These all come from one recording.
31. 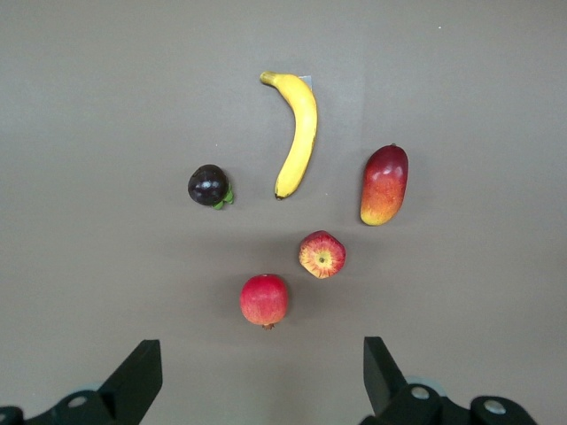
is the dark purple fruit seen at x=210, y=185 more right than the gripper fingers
nope
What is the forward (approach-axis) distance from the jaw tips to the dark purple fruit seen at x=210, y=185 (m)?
0.346
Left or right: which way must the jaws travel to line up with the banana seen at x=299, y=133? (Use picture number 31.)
right
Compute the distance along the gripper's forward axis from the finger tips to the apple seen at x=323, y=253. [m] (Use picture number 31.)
0.339
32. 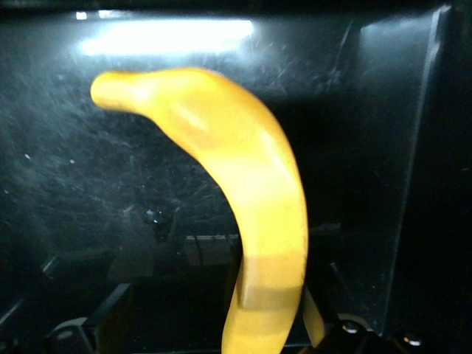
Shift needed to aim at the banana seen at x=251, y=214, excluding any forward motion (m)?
right: 0.016 and up: 0.050
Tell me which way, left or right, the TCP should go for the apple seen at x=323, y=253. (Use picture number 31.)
right
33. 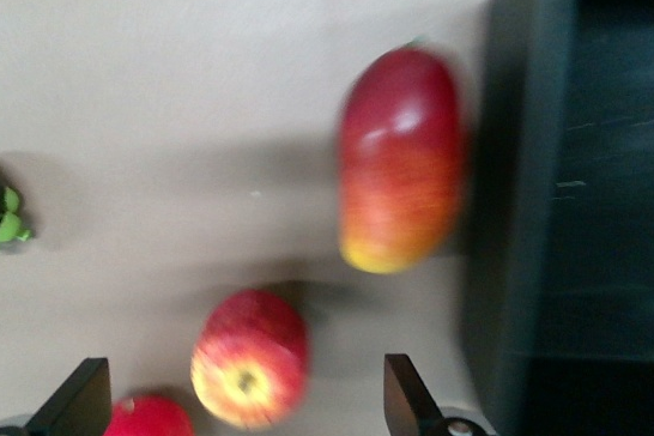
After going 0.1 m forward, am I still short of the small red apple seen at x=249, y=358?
nope
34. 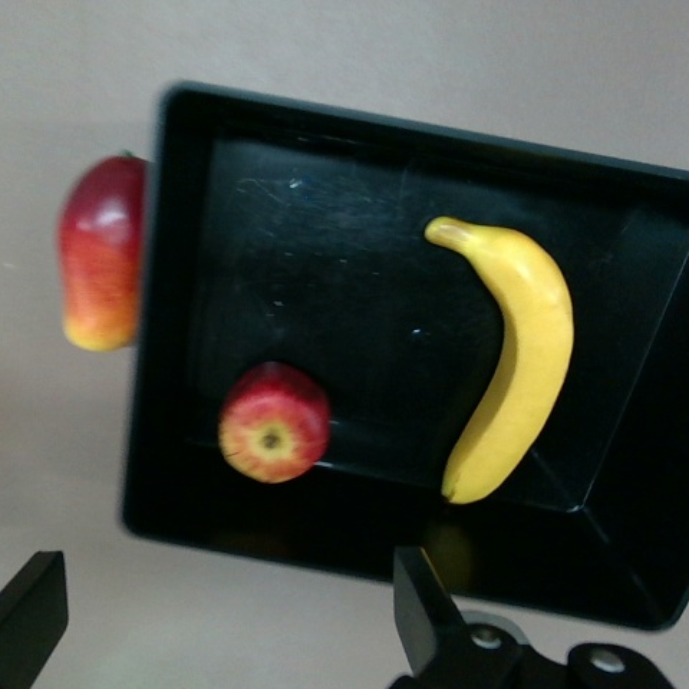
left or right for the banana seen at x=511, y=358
right
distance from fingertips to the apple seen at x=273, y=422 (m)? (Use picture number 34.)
0.166
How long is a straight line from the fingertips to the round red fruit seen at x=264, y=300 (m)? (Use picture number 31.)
0.357
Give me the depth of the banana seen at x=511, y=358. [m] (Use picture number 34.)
0.342
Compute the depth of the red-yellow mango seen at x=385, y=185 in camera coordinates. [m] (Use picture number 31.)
0.485
